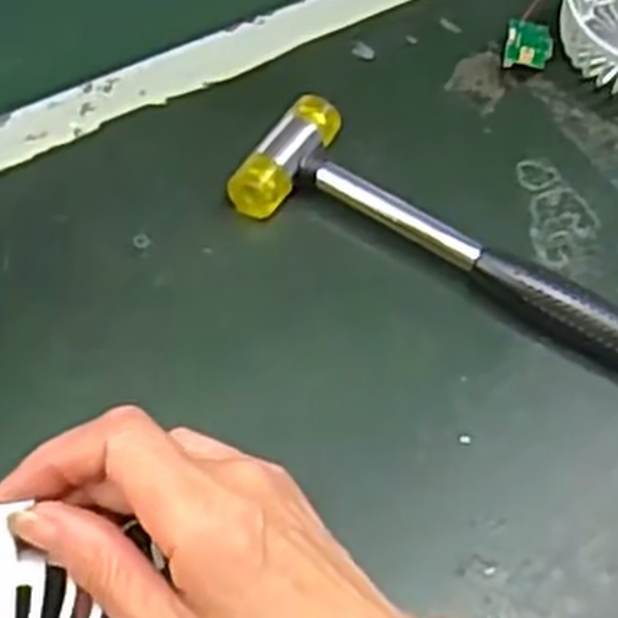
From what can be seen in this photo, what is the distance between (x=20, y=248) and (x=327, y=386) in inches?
5.67

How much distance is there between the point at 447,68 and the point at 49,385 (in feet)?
0.825

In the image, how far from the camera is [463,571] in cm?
40.0

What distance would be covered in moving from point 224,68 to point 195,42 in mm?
25

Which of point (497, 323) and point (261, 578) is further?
point (497, 323)

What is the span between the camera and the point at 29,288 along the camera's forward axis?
1.469 feet

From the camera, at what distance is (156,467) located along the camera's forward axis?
305 millimetres

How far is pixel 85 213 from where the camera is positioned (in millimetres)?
467

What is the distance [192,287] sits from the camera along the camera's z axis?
455mm

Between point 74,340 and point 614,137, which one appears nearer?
point 74,340

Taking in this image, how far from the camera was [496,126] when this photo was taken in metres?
0.510

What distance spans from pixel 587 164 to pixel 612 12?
0.087m

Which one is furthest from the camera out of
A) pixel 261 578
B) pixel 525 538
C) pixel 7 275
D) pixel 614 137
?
pixel 614 137

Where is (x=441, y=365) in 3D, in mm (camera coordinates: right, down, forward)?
(55, 23, 440)

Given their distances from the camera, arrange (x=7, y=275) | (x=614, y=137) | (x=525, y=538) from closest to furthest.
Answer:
(x=525, y=538) < (x=7, y=275) < (x=614, y=137)

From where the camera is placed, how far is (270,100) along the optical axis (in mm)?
506

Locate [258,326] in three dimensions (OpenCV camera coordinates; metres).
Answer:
(-0.021, 0.007, 0.447)

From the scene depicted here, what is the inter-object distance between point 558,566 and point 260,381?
0.446 feet

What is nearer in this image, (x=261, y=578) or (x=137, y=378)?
(x=261, y=578)

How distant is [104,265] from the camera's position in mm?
457

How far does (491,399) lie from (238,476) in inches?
6.11

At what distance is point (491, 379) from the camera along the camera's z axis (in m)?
0.439

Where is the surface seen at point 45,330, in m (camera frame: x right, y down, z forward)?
(-0.108, 0.008, 0.440)
